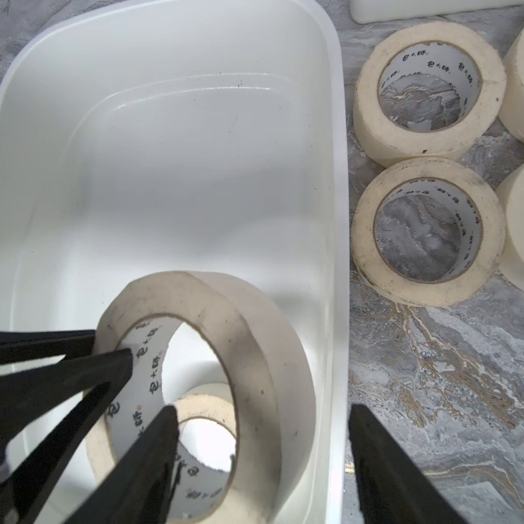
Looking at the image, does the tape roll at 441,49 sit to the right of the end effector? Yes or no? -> Yes
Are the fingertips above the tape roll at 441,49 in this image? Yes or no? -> No
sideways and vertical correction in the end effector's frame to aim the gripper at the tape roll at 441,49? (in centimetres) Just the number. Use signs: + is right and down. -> [15.5, -12.5]
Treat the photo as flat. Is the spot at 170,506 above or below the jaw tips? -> Below
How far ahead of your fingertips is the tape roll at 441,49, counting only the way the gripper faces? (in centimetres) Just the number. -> 25.2
